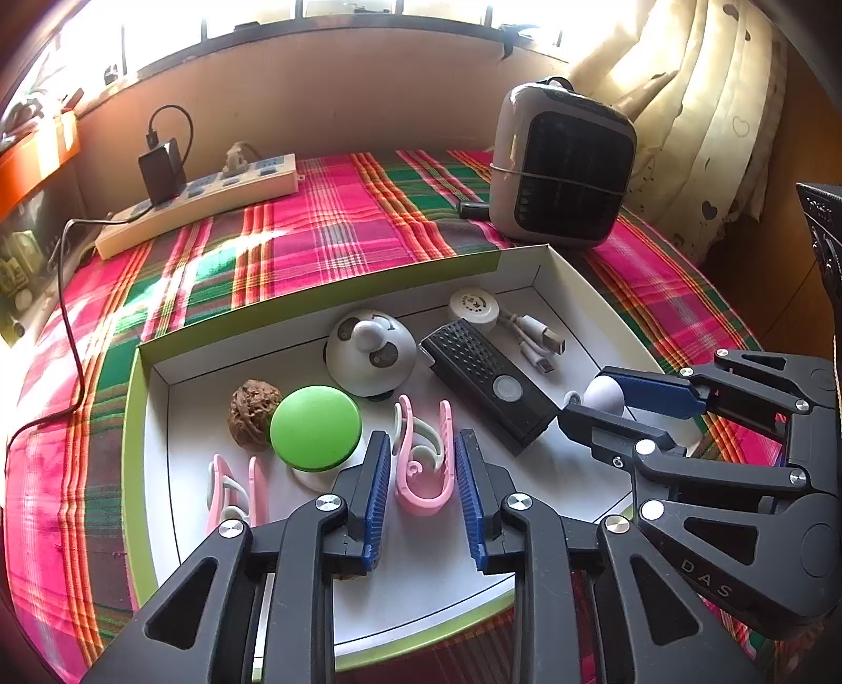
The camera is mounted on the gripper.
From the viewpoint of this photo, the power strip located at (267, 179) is 25.9 centimetres away.
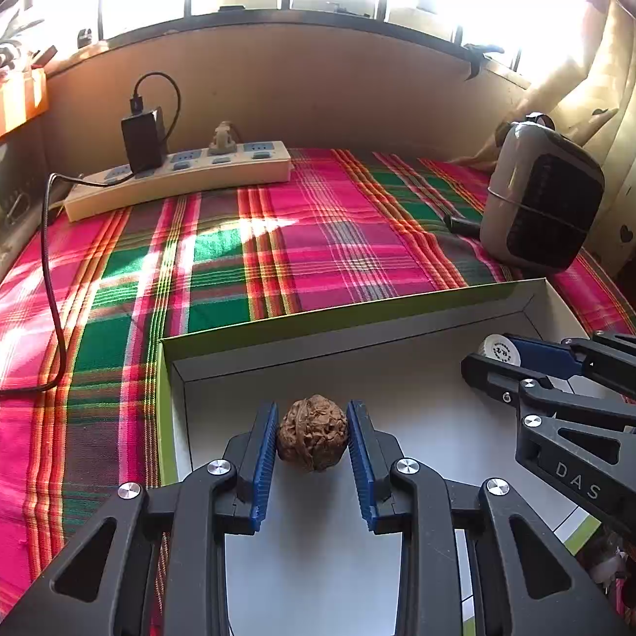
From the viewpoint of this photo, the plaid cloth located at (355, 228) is 23.3 centimetres away.
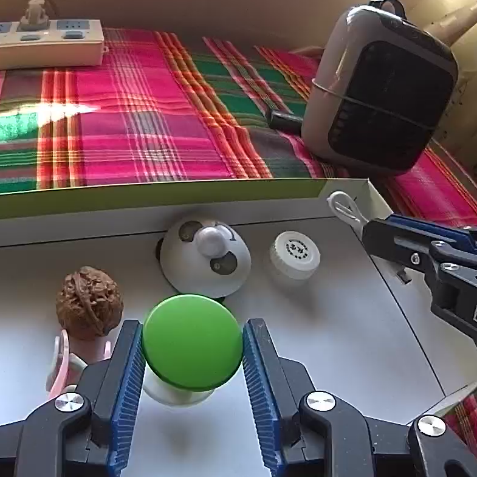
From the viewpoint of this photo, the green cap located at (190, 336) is 11.4 centimetres away.
